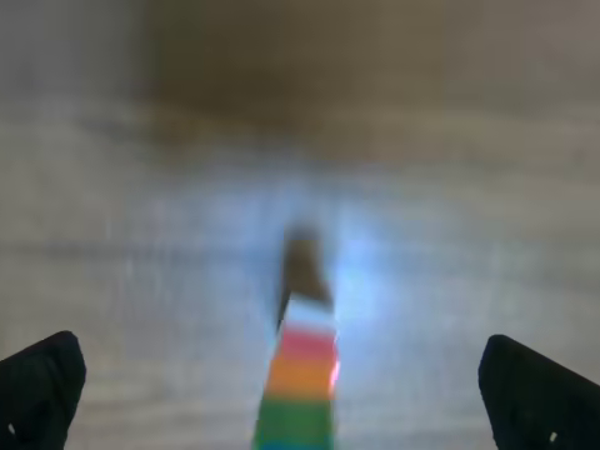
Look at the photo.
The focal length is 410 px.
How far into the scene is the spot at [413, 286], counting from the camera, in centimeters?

21.6

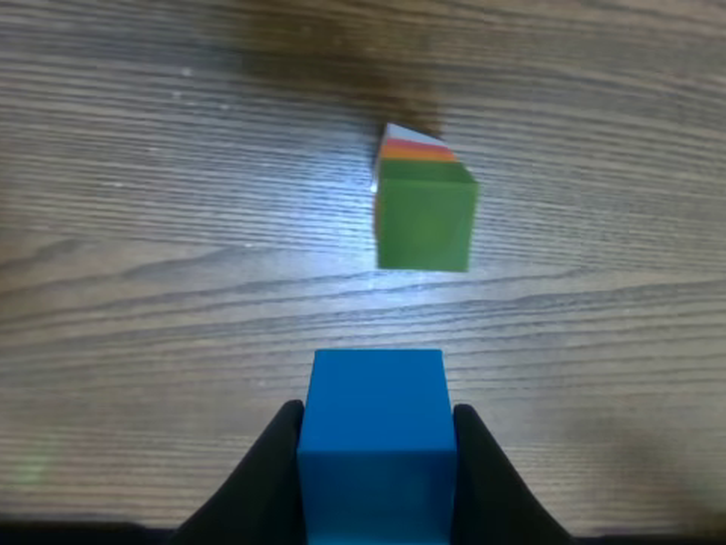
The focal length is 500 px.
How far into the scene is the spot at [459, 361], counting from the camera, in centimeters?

27.3

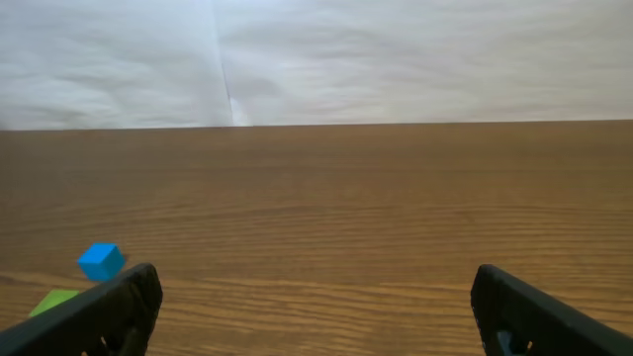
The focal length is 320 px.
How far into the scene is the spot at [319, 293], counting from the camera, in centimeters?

30.3

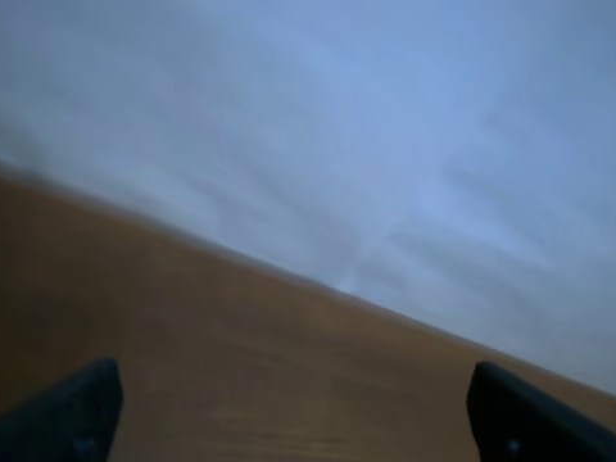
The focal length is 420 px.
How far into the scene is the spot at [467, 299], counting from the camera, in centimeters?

74.5

